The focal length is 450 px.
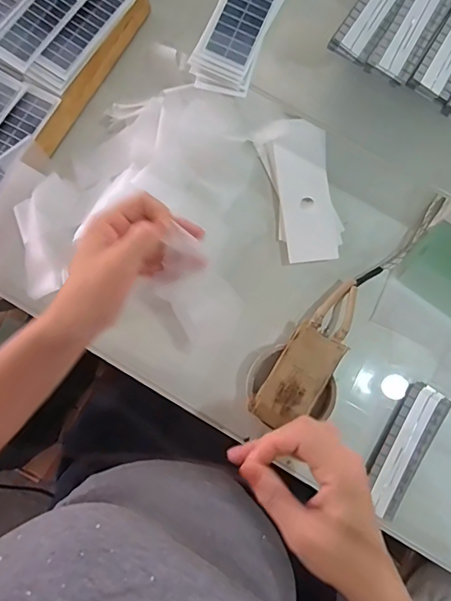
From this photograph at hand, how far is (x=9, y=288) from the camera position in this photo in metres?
0.52

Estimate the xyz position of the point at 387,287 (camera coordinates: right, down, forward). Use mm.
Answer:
(178, -15, 487)

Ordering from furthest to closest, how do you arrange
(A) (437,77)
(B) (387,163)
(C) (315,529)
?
1. (B) (387,163)
2. (A) (437,77)
3. (C) (315,529)

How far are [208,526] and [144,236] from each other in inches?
9.87

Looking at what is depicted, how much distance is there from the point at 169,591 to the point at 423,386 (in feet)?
1.01

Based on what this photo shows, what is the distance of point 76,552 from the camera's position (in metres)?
0.28

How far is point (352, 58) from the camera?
16.52 inches

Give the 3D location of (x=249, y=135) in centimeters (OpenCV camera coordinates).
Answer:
(2.7, -18.7, 50.2)

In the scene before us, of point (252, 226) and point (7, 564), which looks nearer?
point (7, 564)

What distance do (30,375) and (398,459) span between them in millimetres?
350

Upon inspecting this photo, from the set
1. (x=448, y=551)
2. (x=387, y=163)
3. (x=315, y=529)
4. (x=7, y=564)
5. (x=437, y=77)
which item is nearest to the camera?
(x=7, y=564)

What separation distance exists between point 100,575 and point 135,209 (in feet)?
0.79

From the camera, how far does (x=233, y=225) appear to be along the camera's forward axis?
485 millimetres

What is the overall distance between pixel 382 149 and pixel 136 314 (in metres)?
0.33

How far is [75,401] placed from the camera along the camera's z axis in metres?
0.79

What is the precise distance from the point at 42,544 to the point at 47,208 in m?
0.32

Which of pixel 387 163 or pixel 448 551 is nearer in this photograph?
pixel 448 551

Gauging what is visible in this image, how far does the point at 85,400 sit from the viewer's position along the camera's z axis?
79.0cm

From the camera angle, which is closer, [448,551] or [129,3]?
[448,551]

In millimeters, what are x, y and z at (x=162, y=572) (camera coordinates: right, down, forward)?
(-38, 166, 292)

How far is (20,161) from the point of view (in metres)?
0.49

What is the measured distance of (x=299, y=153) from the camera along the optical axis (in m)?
0.49

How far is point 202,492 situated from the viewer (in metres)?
0.44
